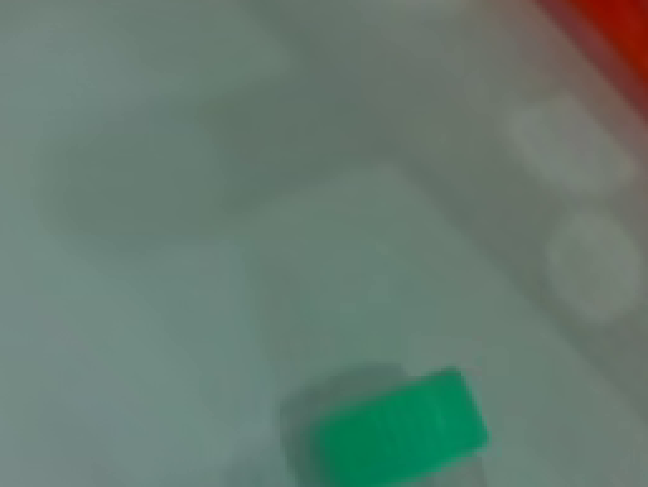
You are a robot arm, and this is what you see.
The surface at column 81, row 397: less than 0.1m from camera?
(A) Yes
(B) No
(B) No
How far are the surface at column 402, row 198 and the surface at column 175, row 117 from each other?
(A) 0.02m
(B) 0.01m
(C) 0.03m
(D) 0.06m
(C) 0.03m
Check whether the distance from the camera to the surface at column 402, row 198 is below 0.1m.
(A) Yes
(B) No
(B) No
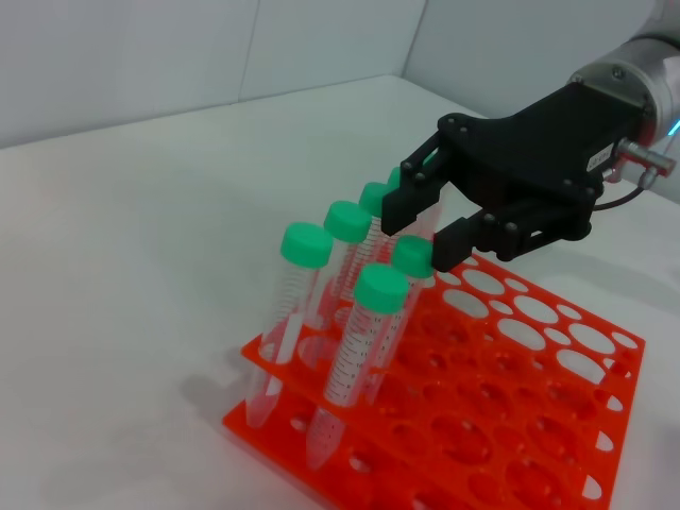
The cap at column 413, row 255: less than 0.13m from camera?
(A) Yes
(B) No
(B) No
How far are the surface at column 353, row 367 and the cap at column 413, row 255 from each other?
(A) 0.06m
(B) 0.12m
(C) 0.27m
(A) 0.06m
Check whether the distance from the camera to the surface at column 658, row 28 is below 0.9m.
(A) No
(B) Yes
(B) Yes
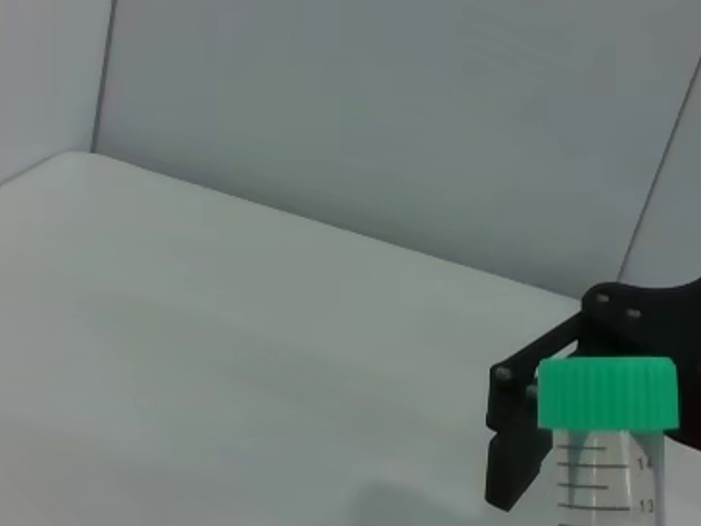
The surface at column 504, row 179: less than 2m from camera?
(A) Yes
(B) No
(A) Yes
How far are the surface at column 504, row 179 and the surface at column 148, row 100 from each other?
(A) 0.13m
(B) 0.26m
(B) 0.26m
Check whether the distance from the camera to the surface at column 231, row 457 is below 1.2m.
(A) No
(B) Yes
(B) Yes
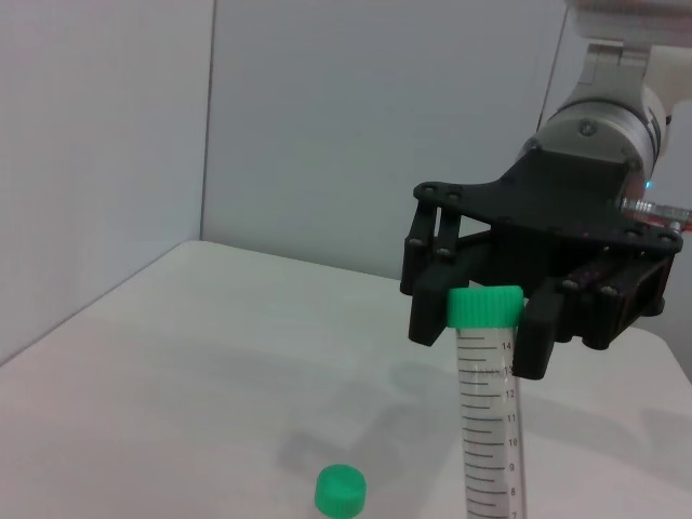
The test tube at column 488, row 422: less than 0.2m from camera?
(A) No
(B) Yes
(A) No
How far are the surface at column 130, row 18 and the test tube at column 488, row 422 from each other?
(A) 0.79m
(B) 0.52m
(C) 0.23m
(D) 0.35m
(B) 0.52m
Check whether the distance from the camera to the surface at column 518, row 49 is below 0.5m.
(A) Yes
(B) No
(B) No
